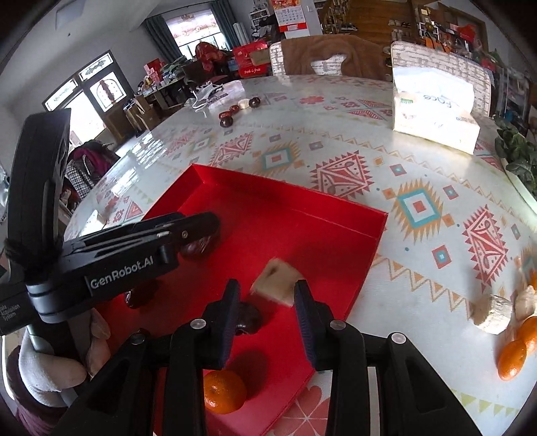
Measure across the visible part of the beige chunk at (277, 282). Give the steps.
Real span ≈ 2.6 cm
Edge pixels: (270, 299), (287, 263)
Span in the image = √((287 - 270)² + (299 - 263)²) = 40 px
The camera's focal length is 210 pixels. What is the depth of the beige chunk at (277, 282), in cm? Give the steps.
Depth = focal length × real span / span in the image = 210 × 2.6 / 40 = 13.7 cm
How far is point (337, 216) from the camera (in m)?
0.167
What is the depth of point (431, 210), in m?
0.156
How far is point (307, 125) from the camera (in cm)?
29.4
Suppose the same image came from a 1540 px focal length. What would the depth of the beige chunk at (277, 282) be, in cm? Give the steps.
Depth = focal length × real span / span in the image = 1540 × 2.6 / 40 = 100.1 cm
